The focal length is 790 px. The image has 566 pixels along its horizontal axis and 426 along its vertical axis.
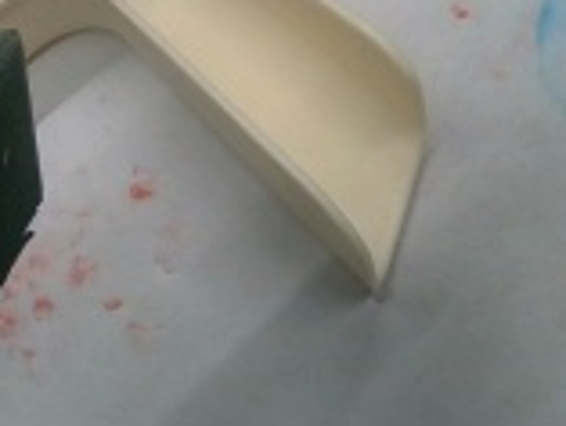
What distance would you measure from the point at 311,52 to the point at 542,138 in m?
0.045

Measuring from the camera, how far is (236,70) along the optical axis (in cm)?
15.1

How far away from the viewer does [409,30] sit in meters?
0.148

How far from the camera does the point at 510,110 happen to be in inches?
5.41

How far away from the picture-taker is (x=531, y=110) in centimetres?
13.7

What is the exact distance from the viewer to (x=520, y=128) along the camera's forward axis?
0.136 meters

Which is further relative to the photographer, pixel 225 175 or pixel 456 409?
pixel 225 175

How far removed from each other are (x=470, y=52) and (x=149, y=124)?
2.46 inches

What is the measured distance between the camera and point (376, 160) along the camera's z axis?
0.138m

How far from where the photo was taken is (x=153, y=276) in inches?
5.47

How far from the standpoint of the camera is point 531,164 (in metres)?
0.133

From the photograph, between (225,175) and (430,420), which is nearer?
(430,420)

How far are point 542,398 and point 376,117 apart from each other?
5.4cm

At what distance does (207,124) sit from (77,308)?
0.133 ft

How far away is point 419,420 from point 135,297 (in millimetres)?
52

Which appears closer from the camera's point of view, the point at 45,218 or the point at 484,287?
the point at 484,287

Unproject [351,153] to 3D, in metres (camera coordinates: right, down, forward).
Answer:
(0.012, -0.011, 0.140)

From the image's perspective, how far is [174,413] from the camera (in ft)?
0.423

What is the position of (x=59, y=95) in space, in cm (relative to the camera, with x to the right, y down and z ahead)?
(-4.5, -2.4, 15.7)

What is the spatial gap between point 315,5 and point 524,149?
1.74 inches

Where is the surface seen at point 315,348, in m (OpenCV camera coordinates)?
(0.005, 0.021, 0.129)
